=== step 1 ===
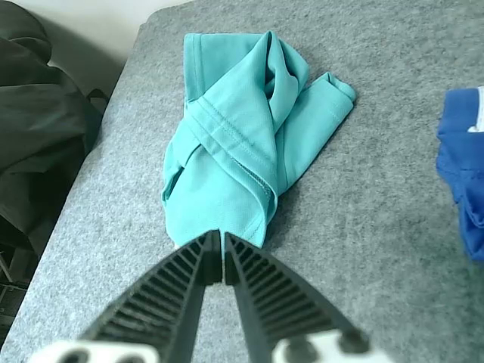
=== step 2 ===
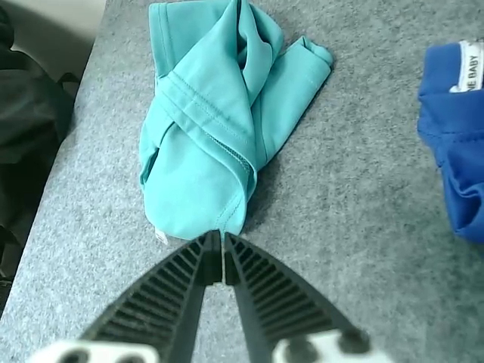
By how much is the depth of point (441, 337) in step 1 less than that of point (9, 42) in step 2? 12 inches.
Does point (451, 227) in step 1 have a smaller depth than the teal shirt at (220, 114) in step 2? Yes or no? Yes.
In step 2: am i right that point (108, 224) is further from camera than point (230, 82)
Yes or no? Yes.
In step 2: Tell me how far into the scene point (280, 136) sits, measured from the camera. ~10 inches.
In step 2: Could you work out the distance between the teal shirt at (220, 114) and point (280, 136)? ~2 inches.
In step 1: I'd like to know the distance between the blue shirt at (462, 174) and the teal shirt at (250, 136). ~6 inches.
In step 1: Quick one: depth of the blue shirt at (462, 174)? ~7 inches.
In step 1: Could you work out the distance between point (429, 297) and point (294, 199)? ~4 inches.
